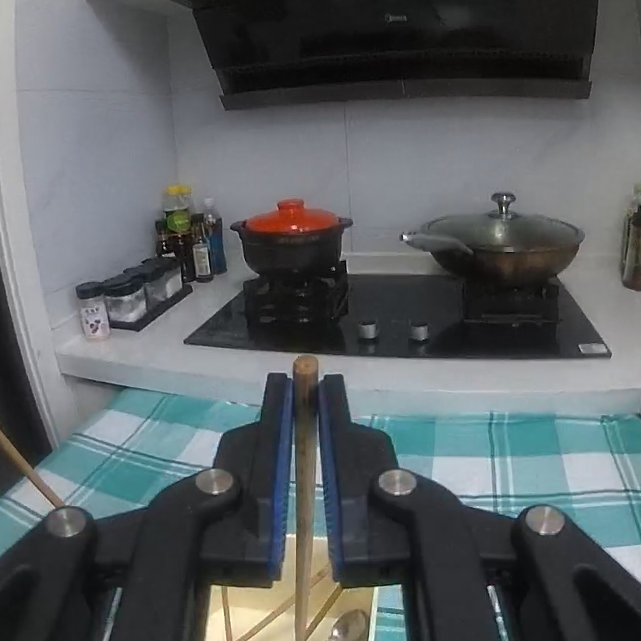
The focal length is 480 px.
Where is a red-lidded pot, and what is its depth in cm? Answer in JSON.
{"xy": [295, 239], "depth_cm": 88.5}
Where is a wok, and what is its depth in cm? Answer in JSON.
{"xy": [511, 249], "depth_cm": 72.3}
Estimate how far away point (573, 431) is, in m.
0.560
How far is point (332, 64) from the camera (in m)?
1.000
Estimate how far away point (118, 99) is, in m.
1.003
